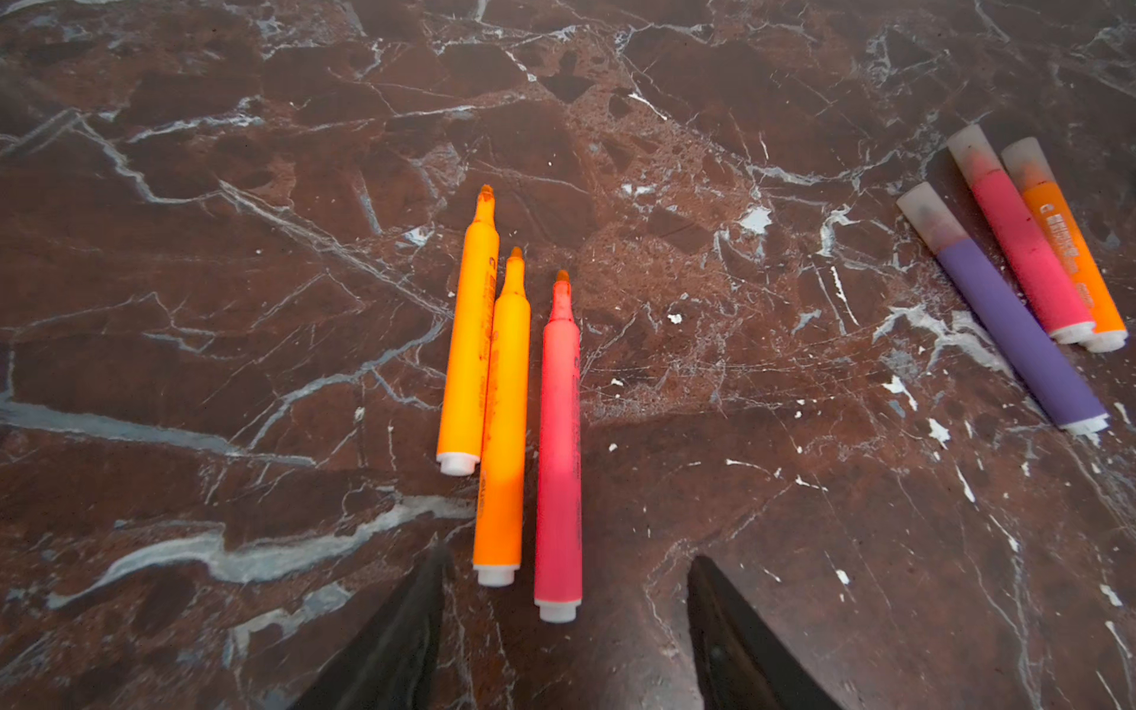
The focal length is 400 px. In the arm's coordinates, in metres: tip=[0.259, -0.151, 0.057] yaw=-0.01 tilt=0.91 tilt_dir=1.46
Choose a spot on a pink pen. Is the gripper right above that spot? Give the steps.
Pink pen: pixel (558, 597)
Where the gripper would land: (547, 575)
Offset right in the image ≈ 0.003 m
Offset up in the image ≈ -0.006 m
Image right, in the arm's axes = (cos(yaw), sin(yaw)) = (cos(-0.01), sin(-0.01)) = (1.000, -0.010)
Image up, in the arm's axes = (-sin(yaw), cos(yaw)) = (0.010, 1.000)
Move = offset right · image right + offset up · image up = 0.003 · (1.000, -0.010) + (-0.006) · (0.010, 1.000) = (0.003, -0.006) m
Goal = tip + move = (0.259, -0.151) + (0.003, -0.006) = (0.262, -0.157) m
Length of the move = √(0.003² + (-0.006)²) = 0.007 m
Lined up (within 0.02 m)? 0.007 < 0.02, so yes
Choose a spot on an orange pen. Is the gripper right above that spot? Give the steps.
Orange pen: pixel (506, 405)
Where the gripper would land: (547, 575)
Offset right in the image ≈ -0.016 m
Offset up in the image ≈ 0.052 m
Image right, in the arm's axes = (cos(yaw), sin(yaw)) = (cos(-0.01), sin(-0.01)) = (1.000, -0.010)
Image up, in the arm's axes = (-sin(yaw), cos(yaw)) = (0.010, 1.000)
Move = offset right · image right + offset up · image up = -0.016 · (1.000, -0.010) + 0.052 · (0.010, 1.000) = (-0.015, 0.052) m
Goal = tip + move = (0.259, -0.151) + (-0.015, 0.052) = (0.244, -0.099) m
Length of the move = √((-0.015)² + 0.052²) = 0.054 m
Lined up (within 0.02 m)? 0.054 ≥ 0.02, so no
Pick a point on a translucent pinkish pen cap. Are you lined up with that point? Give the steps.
Translucent pinkish pen cap: pixel (976, 158)
Where the gripper would land: (547, 575)
Offset right in the image ≈ 0.255 m
Offset up in the image ≈ 0.205 m
Image right, in the arm's axes = (cos(yaw), sin(yaw)) = (cos(-0.01), sin(-0.01)) = (1.000, -0.010)
Image up, in the arm's axes = (-sin(yaw), cos(yaw)) = (0.010, 1.000)
Move = offset right · image right + offset up · image up = 0.255 · (1.000, -0.010) + 0.205 · (0.010, 1.000) = (0.257, 0.202) m
Goal = tip + move = (0.259, -0.151) + (0.257, 0.202) = (0.516, 0.051) m
Length of the move = √(0.257² + 0.202²) = 0.327 m
Lined up (within 0.02 m)? 0.327 ≥ 0.02, so no
